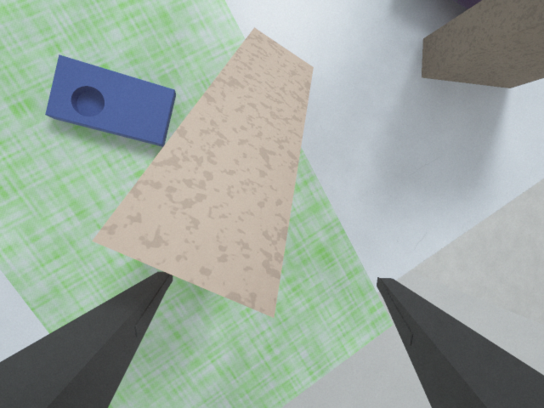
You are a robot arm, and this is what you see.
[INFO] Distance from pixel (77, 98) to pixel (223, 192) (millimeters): 144
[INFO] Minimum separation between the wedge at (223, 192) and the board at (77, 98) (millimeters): 15
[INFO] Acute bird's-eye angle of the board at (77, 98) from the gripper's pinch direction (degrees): 12
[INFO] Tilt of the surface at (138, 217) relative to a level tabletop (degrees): 45
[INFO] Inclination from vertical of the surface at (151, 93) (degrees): 90
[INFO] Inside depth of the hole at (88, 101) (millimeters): 9
